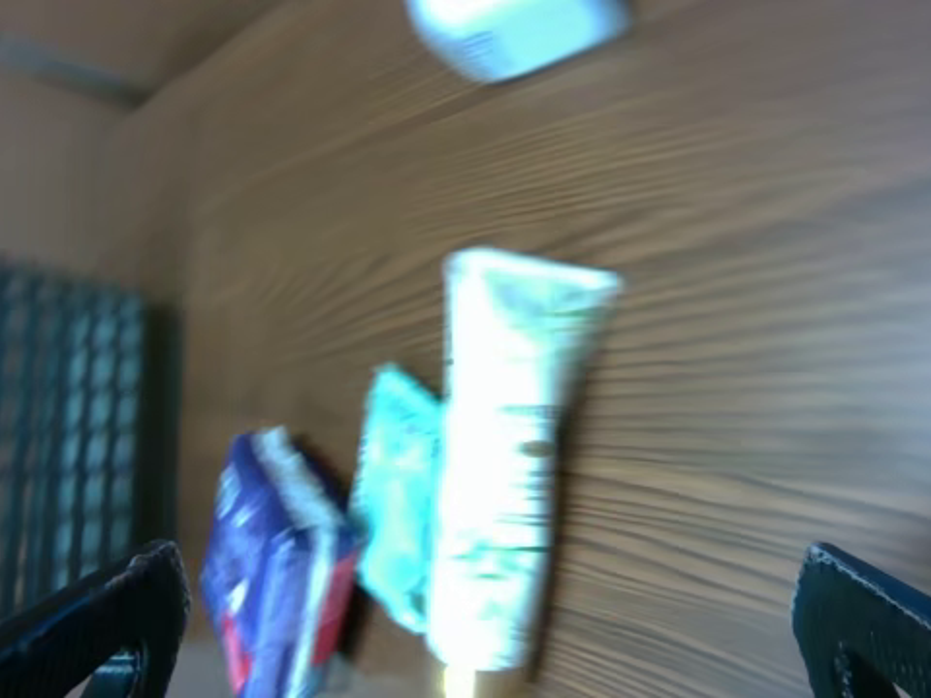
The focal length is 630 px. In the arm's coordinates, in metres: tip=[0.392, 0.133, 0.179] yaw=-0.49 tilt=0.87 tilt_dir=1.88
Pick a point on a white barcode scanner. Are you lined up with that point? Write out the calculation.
White barcode scanner: at (495, 37)
Going straight down, the gripper lands at: (811, 491)
Gap right in the picture ≈ -0.132 m
Gap up in the picture ≈ 0.228 m
Picture right, in the arm's axes = (cos(yaw), sin(yaw)) = (cos(-0.49), sin(-0.49)) = (0.882, -0.471)
Picture up, in the arm's axes = (-sin(yaw), cos(yaw)) = (0.471, 0.882)
Move = gap right * picture right + gap up * picture up = -0.132 * (0.882, -0.471) + 0.228 * (0.471, 0.882) = (-0.009, 0.263) m
Goal = tip + move = (0.392, 0.133) + (-0.009, 0.263) = (0.383, 0.396) m
Distance to move = sqrt((-0.009)^2 + 0.263^2) = 0.263 m
Lined up (within 0.02 m)? 0.263 >= 0.02, so no
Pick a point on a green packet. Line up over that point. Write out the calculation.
Green packet: at (400, 444)
Going straight down, the gripper lands at: (811, 491)
Gap right in the picture ≈ -0.202 m
Gap up in the picture ≈ 0.015 m
Picture right, in the arm's axes = (cos(yaw), sin(yaw)) = (cos(-0.49), sin(-0.49)) = (0.882, -0.471)
Picture up, in the arm's axes = (-sin(yaw), cos(yaw)) = (0.471, 0.882)
Move = gap right * picture right + gap up * picture up = -0.202 * (0.882, -0.471) + 0.015 * (0.471, 0.882) = (-0.171, 0.108) m
Goal = tip + move = (0.392, 0.133) + (-0.171, 0.108) = (0.221, 0.241) m
Distance to move = sqrt((-0.171)^2 + 0.108^2) = 0.202 m
Lined up before the move (within 0.02 m)? 0.202 >= 0.02, so no
